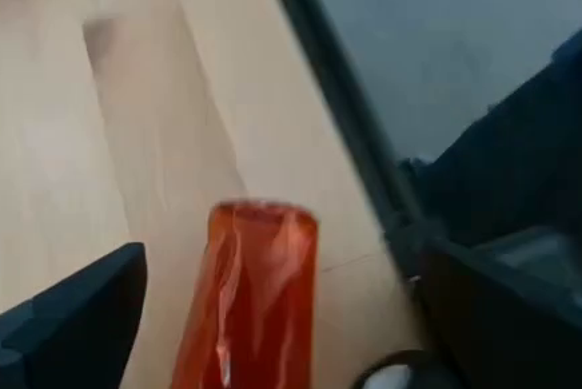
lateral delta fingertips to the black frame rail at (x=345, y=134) Should be 31 millimeters to the right.
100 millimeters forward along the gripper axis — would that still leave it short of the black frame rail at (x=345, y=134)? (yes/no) no
